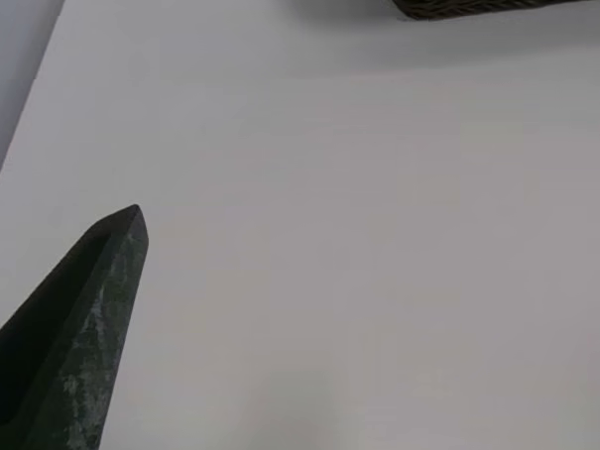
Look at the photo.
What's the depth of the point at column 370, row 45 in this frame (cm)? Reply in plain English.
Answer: The depth is 43.6 cm.
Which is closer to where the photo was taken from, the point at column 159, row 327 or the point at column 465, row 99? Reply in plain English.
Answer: The closer one is the point at column 159, row 327.
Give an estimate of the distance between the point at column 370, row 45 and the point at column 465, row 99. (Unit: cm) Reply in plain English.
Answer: That's roughly 8.2 cm.
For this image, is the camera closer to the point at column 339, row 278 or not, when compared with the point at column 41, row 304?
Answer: nope
